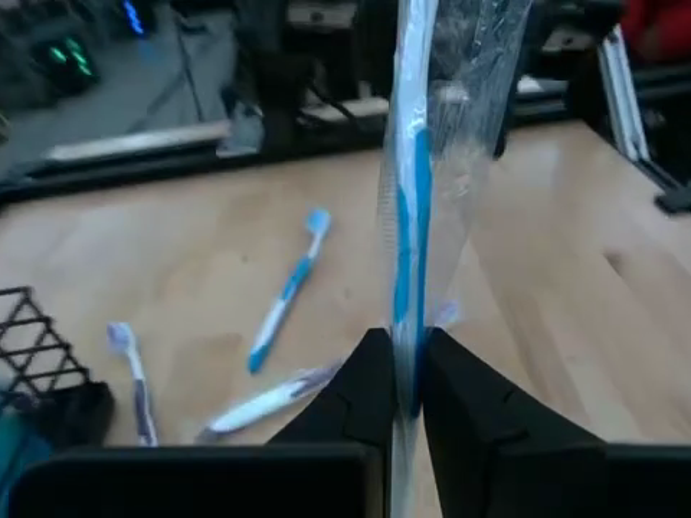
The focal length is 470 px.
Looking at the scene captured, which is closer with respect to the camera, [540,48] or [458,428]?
[458,428]

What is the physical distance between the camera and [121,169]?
0.595m

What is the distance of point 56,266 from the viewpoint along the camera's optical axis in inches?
18.17

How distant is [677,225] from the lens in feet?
1.217

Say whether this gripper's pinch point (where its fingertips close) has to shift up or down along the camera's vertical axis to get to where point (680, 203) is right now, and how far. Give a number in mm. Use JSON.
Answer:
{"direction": "up", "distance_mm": 67}

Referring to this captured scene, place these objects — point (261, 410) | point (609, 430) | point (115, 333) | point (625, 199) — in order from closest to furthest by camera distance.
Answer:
point (609, 430) < point (261, 410) < point (115, 333) < point (625, 199)

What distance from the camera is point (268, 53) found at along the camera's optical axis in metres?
0.509

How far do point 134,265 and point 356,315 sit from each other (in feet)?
0.762

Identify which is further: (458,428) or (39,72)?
(39,72)

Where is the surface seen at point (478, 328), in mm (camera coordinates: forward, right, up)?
(315, 91, -48)

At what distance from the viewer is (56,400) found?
290 millimetres

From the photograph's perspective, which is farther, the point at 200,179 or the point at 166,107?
the point at 166,107

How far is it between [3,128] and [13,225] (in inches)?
138.29

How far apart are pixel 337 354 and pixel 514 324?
0.402 ft

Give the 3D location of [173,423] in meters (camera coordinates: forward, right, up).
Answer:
(0.292, -0.107, -0.103)

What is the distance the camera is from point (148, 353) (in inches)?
13.67

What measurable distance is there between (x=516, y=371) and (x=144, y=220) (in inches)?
16.20

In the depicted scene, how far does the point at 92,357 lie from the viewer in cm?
35.2

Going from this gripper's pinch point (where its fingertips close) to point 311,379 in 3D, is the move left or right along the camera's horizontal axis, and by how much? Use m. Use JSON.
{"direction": "left", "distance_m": 0.035}

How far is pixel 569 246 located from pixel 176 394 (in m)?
0.314

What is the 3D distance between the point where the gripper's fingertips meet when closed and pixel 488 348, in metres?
0.211

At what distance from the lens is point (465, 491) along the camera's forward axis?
2.68 inches

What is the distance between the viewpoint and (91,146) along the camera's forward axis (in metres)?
0.687

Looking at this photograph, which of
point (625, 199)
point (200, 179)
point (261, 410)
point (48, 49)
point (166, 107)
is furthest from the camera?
point (48, 49)

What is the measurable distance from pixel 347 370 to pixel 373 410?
0.016 metres

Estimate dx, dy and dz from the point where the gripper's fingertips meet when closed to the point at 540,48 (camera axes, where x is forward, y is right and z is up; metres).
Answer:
(0.148, 0.096, 0.138)

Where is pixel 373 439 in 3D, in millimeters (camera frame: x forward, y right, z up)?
(59, 4, -23)
